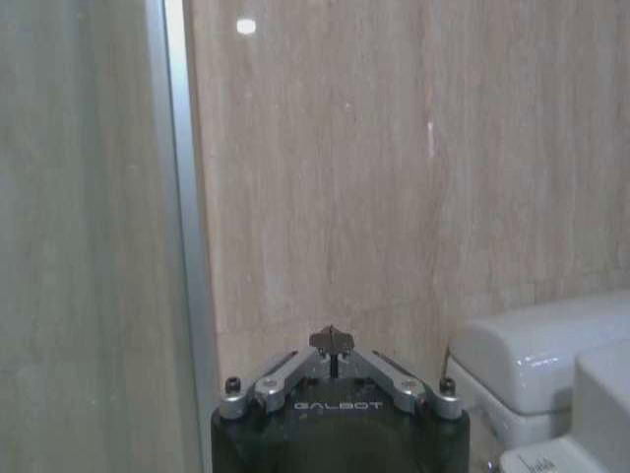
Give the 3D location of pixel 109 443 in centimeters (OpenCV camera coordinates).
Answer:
(-28.7, 20.5, 43.2)

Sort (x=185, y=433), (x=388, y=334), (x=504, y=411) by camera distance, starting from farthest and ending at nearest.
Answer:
(x=388, y=334), (x=185, y=433), (x=504, y=411)

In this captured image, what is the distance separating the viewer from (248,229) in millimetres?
487

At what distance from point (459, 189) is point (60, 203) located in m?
0.596

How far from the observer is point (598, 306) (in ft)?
1.527

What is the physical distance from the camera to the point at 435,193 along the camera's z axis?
1.754ft

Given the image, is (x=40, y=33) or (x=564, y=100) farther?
(x=564, y=100)

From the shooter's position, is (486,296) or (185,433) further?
(486,296)

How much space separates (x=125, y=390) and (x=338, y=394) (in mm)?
419

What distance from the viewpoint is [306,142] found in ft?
1.634

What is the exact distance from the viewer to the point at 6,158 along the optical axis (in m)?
0.406

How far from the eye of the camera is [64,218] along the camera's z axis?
0.420 meters

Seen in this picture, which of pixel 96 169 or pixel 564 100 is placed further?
pixel 564 100

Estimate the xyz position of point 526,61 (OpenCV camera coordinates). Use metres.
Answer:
(0.363, -0.239, 0.553)

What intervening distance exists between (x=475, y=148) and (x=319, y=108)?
0.275m

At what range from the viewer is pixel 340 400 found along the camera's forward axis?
12.9 centimetres

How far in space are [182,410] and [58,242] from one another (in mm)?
235

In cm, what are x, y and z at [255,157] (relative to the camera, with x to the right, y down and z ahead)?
(-9.8, -9.9, 48.7)

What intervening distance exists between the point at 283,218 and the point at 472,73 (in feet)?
1.209

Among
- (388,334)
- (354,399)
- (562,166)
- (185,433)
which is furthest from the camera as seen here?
(562,166)

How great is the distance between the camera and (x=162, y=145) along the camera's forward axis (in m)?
0.439

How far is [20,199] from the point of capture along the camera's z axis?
0.410 m

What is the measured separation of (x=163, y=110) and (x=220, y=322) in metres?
0.241
